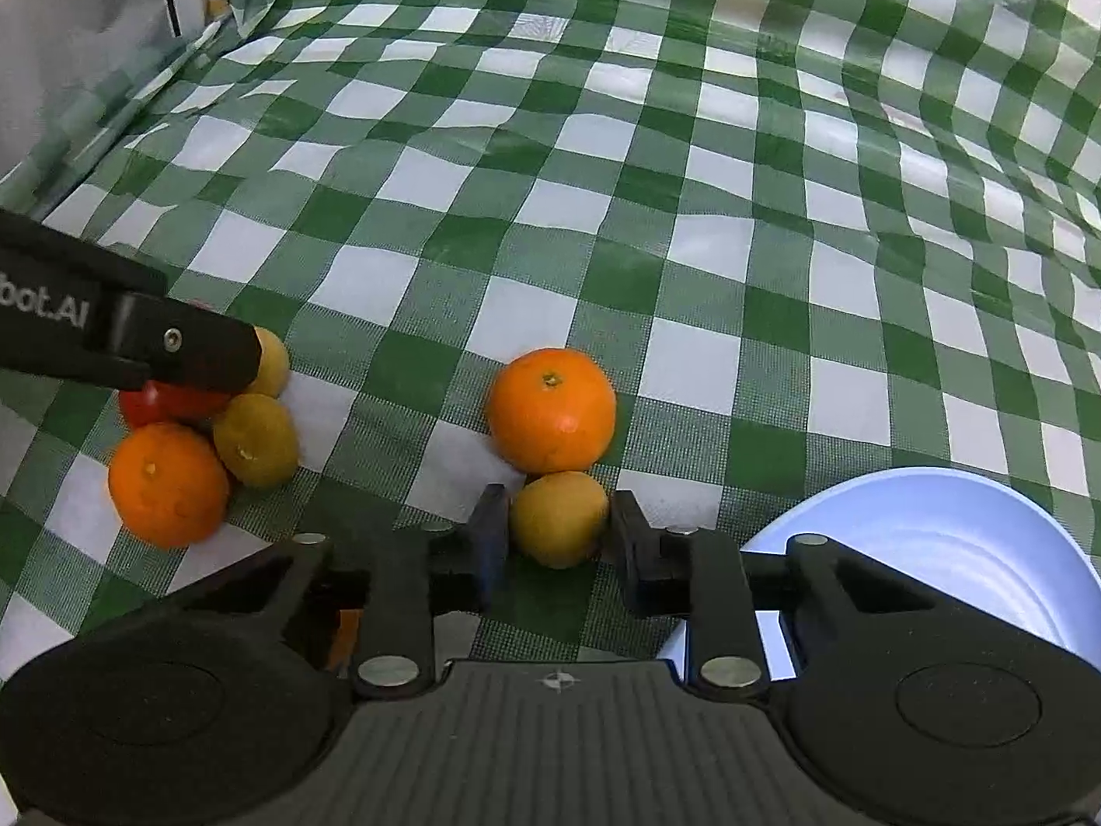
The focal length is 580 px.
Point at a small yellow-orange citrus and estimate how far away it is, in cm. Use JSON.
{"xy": [557, 517], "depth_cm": 13.4}
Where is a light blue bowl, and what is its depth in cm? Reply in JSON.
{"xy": [955, 544], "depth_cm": 15.5}
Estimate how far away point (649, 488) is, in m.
0.178
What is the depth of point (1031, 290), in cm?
23.9
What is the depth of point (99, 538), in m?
0.141
